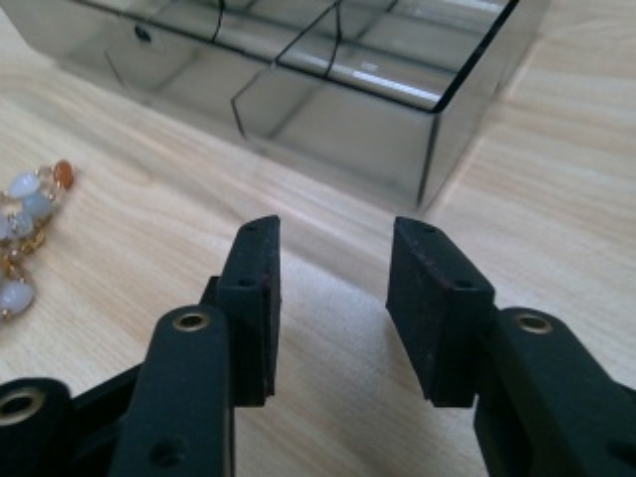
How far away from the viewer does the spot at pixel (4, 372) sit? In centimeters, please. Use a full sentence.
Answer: Relative to the camera, the spot at pixel (4, 372) sits at a depth of 11.2 centimeters.
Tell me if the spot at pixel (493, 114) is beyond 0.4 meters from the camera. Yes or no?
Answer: no
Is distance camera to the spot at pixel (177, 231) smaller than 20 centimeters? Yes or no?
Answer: yes
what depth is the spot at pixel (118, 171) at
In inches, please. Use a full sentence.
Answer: Along the camera's viewing axis, the spot at pixel (118, 171) is 6.0 inches out.
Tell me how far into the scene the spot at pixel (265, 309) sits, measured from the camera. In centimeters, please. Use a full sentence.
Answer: The distance between the lens and the spot at pixel (265, 309) is 7.1 centimeters.
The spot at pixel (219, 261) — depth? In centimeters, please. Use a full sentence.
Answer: Seen from the camera, the spot at pixel (219, 261) lies at a depth of 12.7 centimeters.
